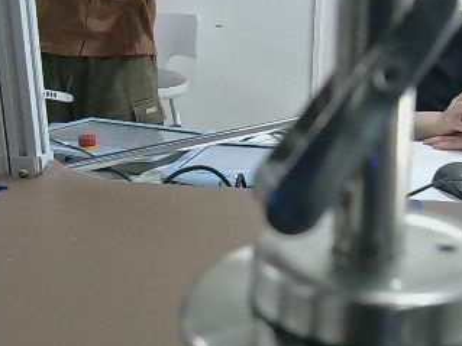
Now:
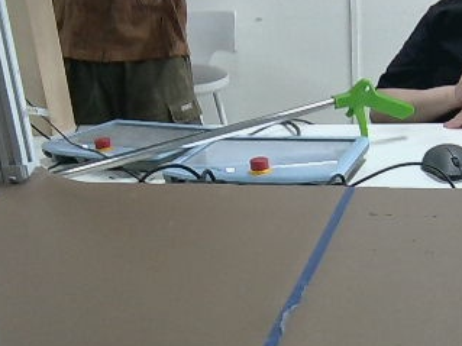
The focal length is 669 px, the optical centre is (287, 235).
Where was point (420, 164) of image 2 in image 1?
[432, 181]
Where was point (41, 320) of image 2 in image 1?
[125, 342]
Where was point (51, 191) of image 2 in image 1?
[72, 188]
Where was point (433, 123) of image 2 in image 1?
[427, 141]
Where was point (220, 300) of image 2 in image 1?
hidden
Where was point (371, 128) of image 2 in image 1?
hidden
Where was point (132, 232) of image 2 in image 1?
[189, 239]
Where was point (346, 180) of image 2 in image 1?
hidden
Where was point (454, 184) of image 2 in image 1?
out of view
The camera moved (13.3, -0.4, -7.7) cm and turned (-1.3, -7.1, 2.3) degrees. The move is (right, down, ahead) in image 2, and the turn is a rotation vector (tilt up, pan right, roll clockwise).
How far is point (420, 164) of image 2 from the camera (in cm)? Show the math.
Same point in image 1: (432, 181)
Lens distortion: small
With the camera's turn undone = (432, 181) rotated by (1.3, 7.1, -2.3) degrees = (519, 156)
Shift in x = 519 - 420 = 99 px
Pixels from centre = 519 - 287 = 232 px
Depth = (focal length * move right - pixels from centre * move ahead) / shift = (669 * 13.3 - 232 * (-7.7)) / 99 = (8897.7 - (-1786.4)) / 99 = 10684.1 / 99 = 107.9 cm
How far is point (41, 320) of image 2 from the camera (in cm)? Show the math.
Same point in image 1: (125, 342)
Lens distortion: small
With the camera's turn undone = (125, 342) rotated by (1.3, 7.1, -2.3) degrees = (215, 329)
Shift in x = 215 - 41 = 174 px
Pixels from centre = 215 - 287 = -72 px
Depth = (focal length * move right - pixels from centre * move ahead) / shift = (669 * 13.3 - (-72) * (-7.7)) / 174 = (8897.7 - 554.4) / 174 = 8343.3 / 174 = 47.9 cm
